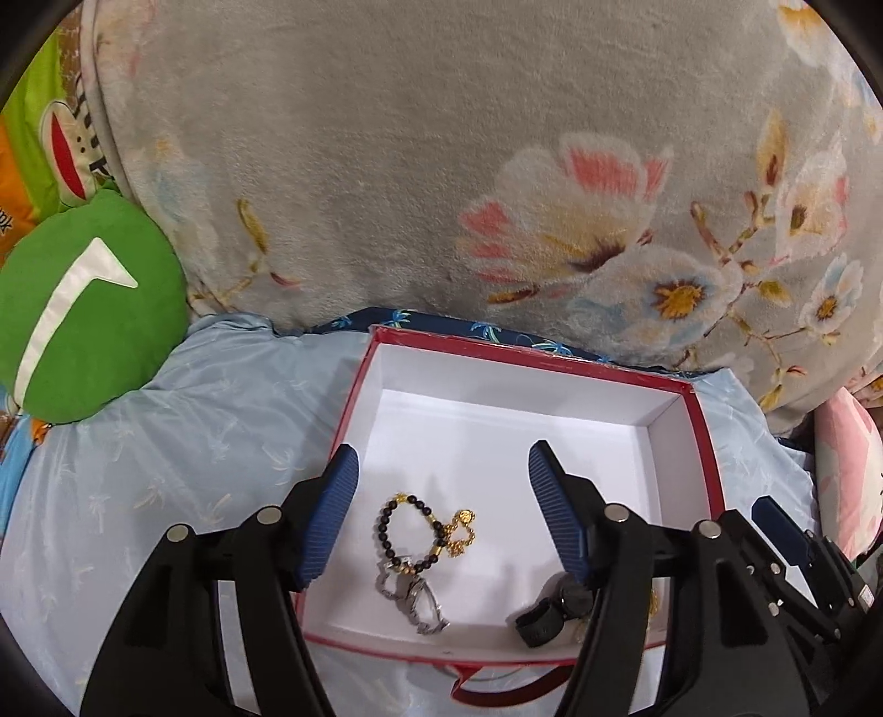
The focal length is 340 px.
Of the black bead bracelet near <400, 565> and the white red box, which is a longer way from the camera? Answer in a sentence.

The white red box is the more distant one.

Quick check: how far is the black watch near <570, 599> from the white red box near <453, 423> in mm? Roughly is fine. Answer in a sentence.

I get 204 mm.

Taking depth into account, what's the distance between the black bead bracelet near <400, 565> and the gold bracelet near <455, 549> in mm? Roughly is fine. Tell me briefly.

roughly 50 mm

